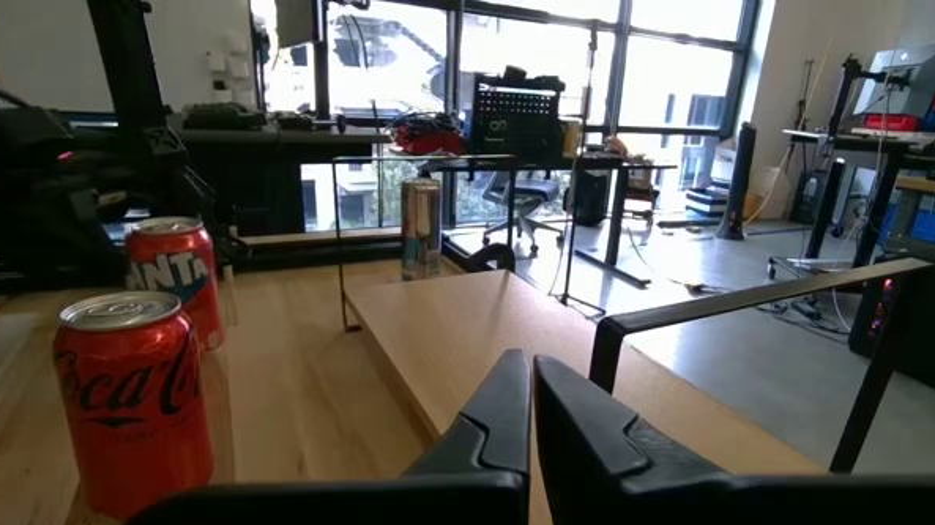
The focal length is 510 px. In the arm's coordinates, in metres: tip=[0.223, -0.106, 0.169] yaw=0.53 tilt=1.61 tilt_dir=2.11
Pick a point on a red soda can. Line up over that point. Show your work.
Red soda can: at (171, 246)
Going straight down, the gripper lands: below the picture
Gap right in the picture ~ -0.279 m
Gap up in the picture ~ 0.317 m
Picture right, in the arm's axes = (cos(yaw), sin(yaw)) = (cos(0.53), sin(0.53)) = (0.863, 0.506)
Picture up, in the arm's axes = (-sin(yaw), cos(yaw)) = (-0.506, 0.863)
Move = gap right * picture right + gap up * picture up = -0.279 * (0.863, 0.506) + 0.317 * (-0.506, 0.863) = (-0.401, 0.132) m
Target = tip + move = (0.223, -0.106) + (-0.401, 0.132) = (-0.178, 0.026) m
Length of the move = sqrt((-0.401)**2 + 0.132**2) = 0.422 m
Lined up before moving (within 0.02 m)? 0.422 >= 0.02, so no
